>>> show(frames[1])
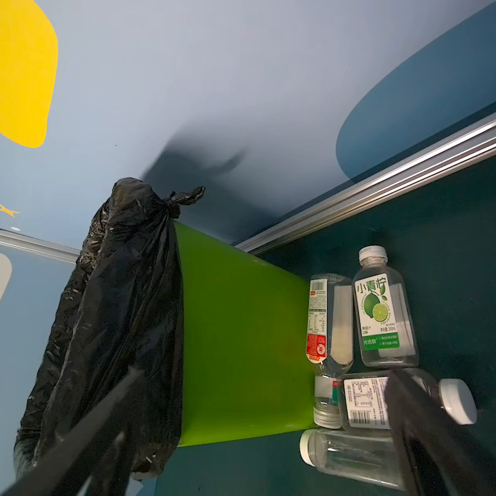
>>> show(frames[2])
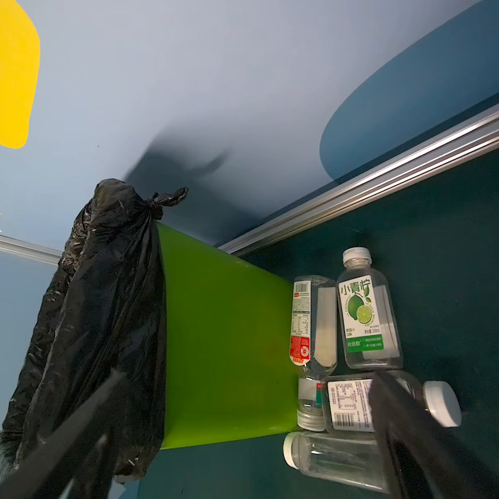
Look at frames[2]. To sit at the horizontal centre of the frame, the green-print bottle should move left.
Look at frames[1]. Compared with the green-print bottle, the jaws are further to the left in the image.
